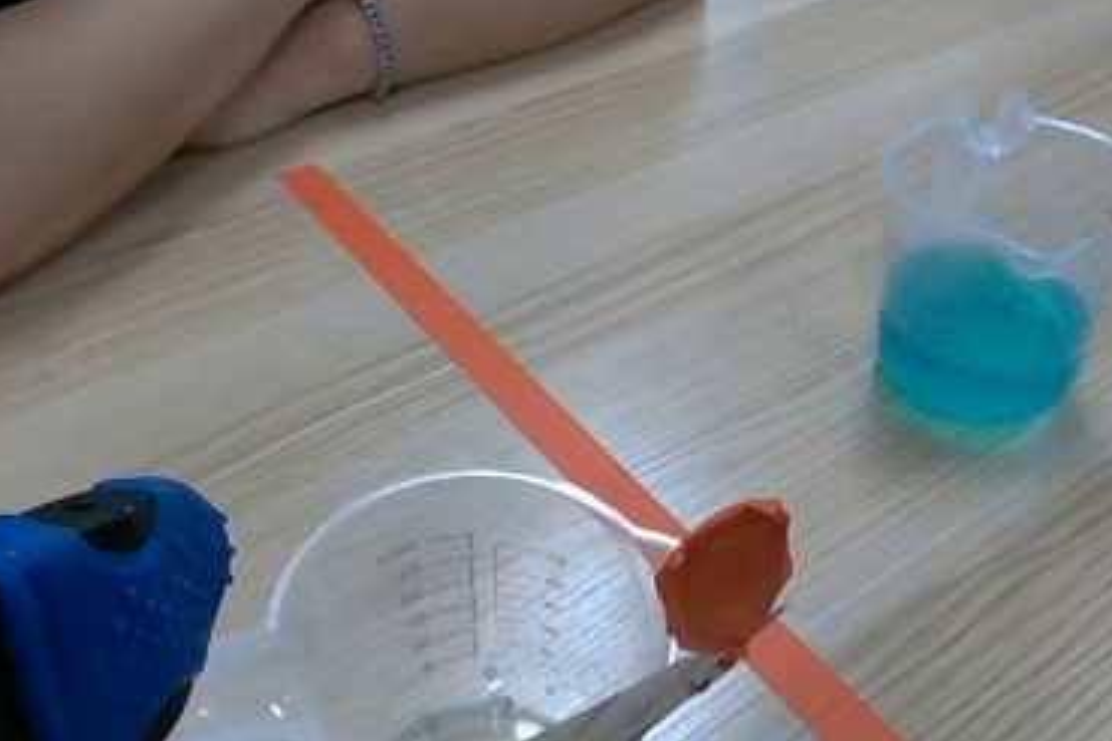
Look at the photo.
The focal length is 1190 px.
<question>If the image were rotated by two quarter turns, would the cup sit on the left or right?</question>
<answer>left</answer>
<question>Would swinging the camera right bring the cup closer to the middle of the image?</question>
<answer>yes</answer>
